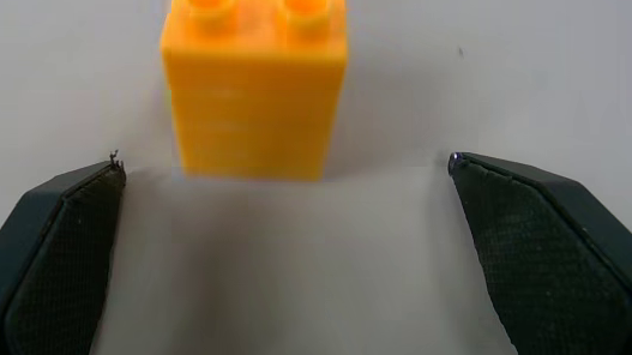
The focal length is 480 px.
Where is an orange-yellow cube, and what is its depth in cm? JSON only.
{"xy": [254, 36], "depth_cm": 7.5}
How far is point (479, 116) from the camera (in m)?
0.11
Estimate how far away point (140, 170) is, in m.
0.10
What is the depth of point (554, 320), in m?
0.07
